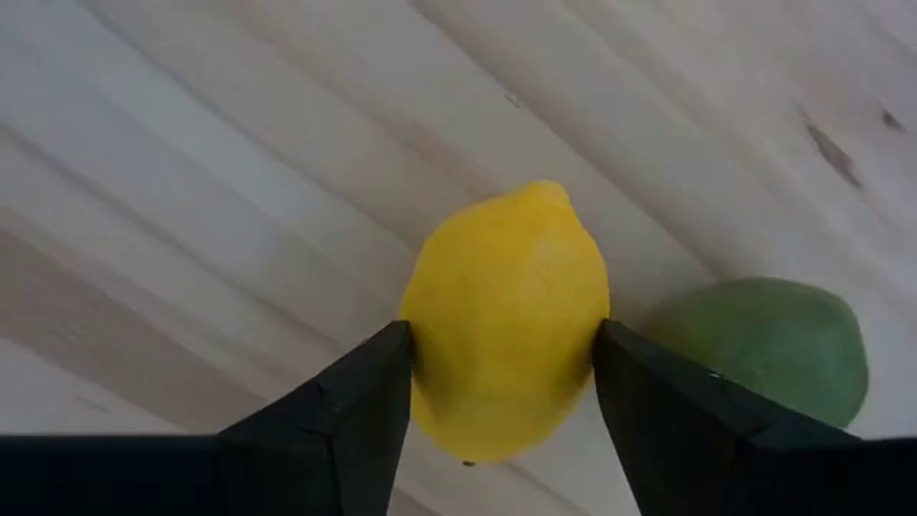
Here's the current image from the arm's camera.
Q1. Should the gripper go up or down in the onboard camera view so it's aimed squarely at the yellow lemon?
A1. Up

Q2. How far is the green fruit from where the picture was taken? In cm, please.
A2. 10.2 centimeters

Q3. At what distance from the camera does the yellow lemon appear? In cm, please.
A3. 9.4 centimeters

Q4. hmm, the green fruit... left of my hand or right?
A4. Right

